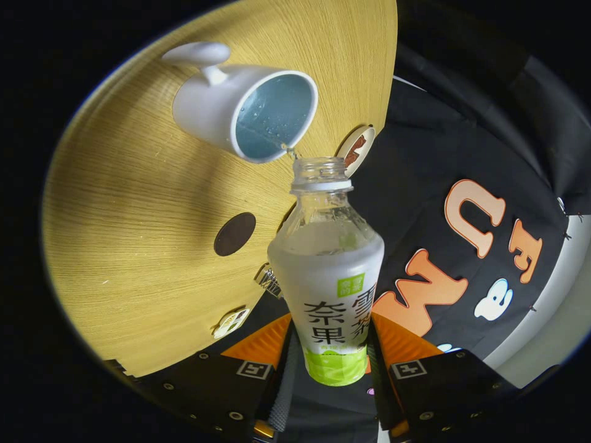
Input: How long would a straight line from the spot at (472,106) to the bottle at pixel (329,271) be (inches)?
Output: 46.3
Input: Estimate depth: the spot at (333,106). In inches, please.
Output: 14.0
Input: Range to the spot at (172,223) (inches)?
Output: 10.2
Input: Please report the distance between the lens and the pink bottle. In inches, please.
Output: Not in this picture
